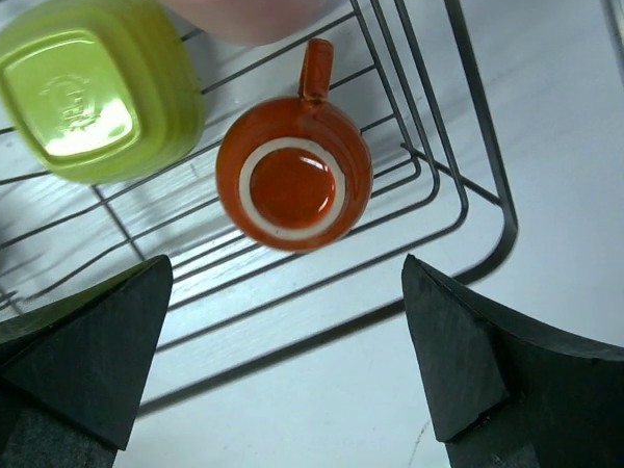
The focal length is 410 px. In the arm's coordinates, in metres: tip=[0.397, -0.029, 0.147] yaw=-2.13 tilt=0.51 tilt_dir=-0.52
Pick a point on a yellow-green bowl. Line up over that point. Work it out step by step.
Yellow-green bowl: pixel (94, 73)
Going straight down, the gripper lands at: (291, 215)
Offset right in the picture: about -0.091 m
Offset up in the picture: about 0.066 m
Picture right, in the arm's axes = (cos(yaw), sin(yaw)) = (cos(-2.13), sin(-2.13)) = (-0.531, -0.848)
Picture up, in the arm's axes = (-sin(yaw), cos(yaw)) = (0.848, -0.531)
Move = offset right * picture right + offset up * picture up = -0.091 * (-0.531, -0.848) + 0.066 * (0.848, -0.531) = (0.104, 0.042) m
Target = tip + move = (0.397, -0.029) + (0.104, 0.042) = (0.501, 0.013) m
Length of the move = sqrt(0.104^2 + 0.042^2) = 0.112 m
Lined up to begin with (within 0.02 m)? 0.112 >= 0.02, so no
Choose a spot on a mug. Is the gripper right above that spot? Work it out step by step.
Mug: pixel (294, 163)
Going straight down, the gripper lands at: (291, 215)
Offset right in the picture: about 0.002 m
Offset up in the picture: about 0.026 m
Picture right, in the arm's axes = (cos(yaw), sin(yaw)) = (cos(-2.13), sin(-2.13)) = (-0.531, -0.848)
Picture up, in the arm's axes = (-sin(yaw), cos(yaw)) = (0.848, -0.531)
Move = offset right * picture right + offset up * picture up = 0.002 * (-0.531, -0.848) + 0.026 * (0.848, -0.531) = (0.021, -0.016) m
Target = tip + move = (0.397, -0.029) + (0.021, -0.016) = (0.418, -0.045) m
Length of the move = sqrt(0.021^2 + (-0.016)^2) = 0.026 m
Lined up (within 0.02 m)? 0.026 >= 0.02, so no
